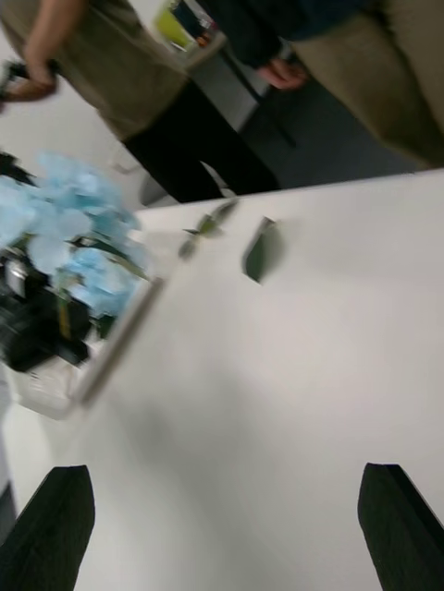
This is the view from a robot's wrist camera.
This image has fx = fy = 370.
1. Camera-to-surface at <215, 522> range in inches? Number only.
14.7
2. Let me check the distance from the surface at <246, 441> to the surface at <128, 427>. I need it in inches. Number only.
9.7
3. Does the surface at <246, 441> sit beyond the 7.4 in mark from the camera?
yep
